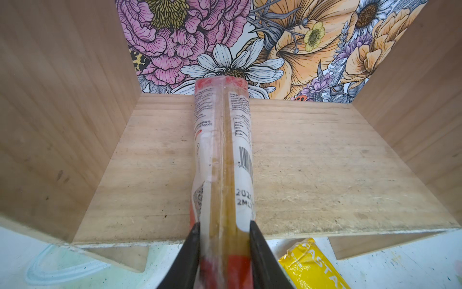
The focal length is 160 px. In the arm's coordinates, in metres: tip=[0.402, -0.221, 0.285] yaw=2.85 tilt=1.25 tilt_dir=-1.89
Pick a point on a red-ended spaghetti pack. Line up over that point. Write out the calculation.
Red-ended spaghetti pack: at (228, 260)
Where the gripper would land: (223, 233)
Gap right in the image ≈ 0.001 m
Gap up in the image ≈ -0.013 m
Image right, in the arm's axes = (cos(yaw), sin(yaw)) = (cos(2.85), sin(2.85)) = (-0.958, 0.287)
Image up, in the arm's axes = (-sin(yaw), cos(yaw)) = (-0.287, -0.958)
Move = gap right × image right + gap up × image up = 0.001 × (-0.958, 0.287) + (-0.013) × (-0.287, -0.958) = (0.003, 0.013) m
Goal = tip + move = (0.402, -0.221) + (0.003, 0.013) = (0.405, -0.208) m
Length of the move = √(0.003² + 0.013²) = 0.013 m
Lined up before moving (within 0.02 m)? 0.013 < 0.02, so yes
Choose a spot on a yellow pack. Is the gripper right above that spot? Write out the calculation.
Yellow pack: at (311, 272)
Where the gripper would land: (223, 233)
Gap right in the image ≈ 0.179 m
Gap up in the image ≈ 0.014 m (as if seen from straight overhead; perspective puts the point's pixel below the landing spot)
Image right, in the arm's axes = (cos(yaw), sin(yaw)) = (cos(2.85), sin(2.85)) = (-0.958, 0.287)
Image up, in the arm's axes = (-sin(yaw), cos(yaw)) = (-0.287, -0.958)
Move = gap right × image right + gap up × image up = 0.179 × (-0.958, 0.287) + 0.014 × (-0.287, -0.958) = (-0.175, 0.038) m
Goal = tip + move = (0.402, -0.221) + (-0.175, 0.038) = (0.227, -0.183) m
Length of the move = √((-0.175)² + 0.038²) = 0.179 m
Lined up (within 0.02 m)? 0.179 ≥ 0.02, so no
